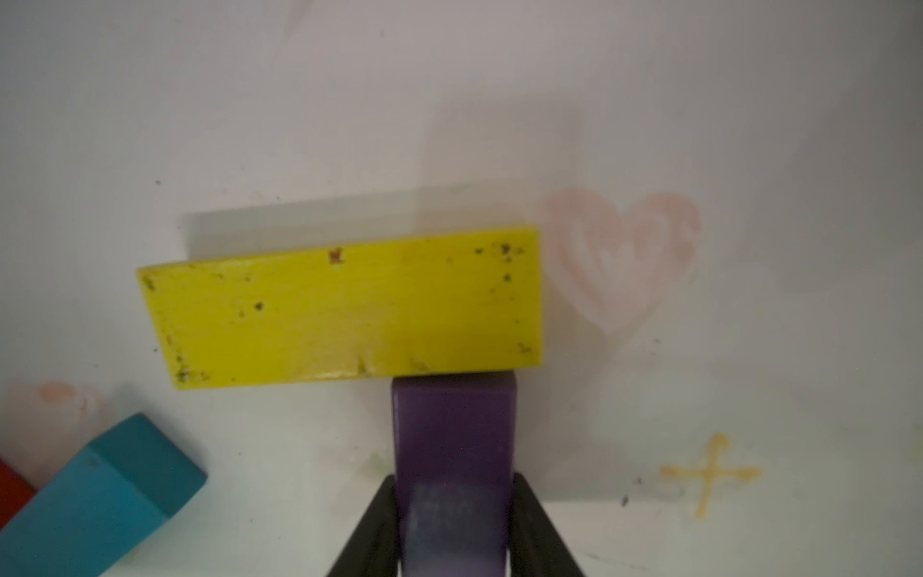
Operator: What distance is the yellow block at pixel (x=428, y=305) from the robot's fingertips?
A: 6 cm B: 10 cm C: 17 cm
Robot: A
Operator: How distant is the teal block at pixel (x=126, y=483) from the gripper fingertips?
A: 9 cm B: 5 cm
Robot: A
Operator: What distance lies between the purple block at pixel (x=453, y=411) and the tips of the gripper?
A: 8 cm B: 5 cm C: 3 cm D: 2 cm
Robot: C
